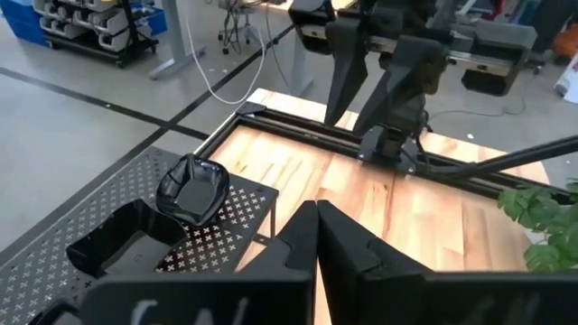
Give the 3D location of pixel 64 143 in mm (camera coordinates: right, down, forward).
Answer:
(-1466, -136, 1869)

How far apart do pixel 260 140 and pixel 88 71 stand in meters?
2.644

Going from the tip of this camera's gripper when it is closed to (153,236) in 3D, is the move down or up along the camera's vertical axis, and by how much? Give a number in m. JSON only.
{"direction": "down", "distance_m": 0.063}

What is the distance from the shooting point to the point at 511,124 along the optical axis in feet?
7.673

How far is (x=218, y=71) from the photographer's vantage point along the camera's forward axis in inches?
106.12

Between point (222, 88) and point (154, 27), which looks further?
point (154, 27)

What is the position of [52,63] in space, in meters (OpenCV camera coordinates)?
(-2.148, -0.914, 2.603)

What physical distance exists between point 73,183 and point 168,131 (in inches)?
25.28

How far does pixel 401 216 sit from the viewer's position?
1.814 ft

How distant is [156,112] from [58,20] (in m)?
1.414

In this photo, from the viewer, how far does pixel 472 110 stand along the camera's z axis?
245.2 centimetres

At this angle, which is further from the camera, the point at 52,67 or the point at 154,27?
the point at 154,27

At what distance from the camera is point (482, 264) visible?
1.605 ft

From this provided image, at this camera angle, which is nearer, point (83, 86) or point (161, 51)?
point (83, 86)

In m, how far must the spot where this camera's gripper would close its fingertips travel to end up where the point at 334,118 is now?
0.138

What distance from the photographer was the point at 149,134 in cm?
199.3

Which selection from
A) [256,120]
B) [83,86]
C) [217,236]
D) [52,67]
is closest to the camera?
[217,236]

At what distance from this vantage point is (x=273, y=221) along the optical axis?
0.448 m

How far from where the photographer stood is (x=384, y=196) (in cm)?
58.6

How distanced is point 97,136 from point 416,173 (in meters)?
2.060

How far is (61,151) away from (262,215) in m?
2.024

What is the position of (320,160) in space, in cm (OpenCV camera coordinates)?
(6.4, -1.1, 65.1)

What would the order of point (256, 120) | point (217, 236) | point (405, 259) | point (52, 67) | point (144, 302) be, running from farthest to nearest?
point (52, 67), point (256, 120), point (217, 236), point (405, 259), point (144, 302)

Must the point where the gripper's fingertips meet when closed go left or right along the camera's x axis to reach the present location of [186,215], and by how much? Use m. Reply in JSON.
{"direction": "left", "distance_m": 0.129}

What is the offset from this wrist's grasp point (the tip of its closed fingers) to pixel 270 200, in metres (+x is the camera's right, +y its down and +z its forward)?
(-0.038, 0.028, 0.279)

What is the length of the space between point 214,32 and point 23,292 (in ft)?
11.556

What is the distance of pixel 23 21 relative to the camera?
2.716 m
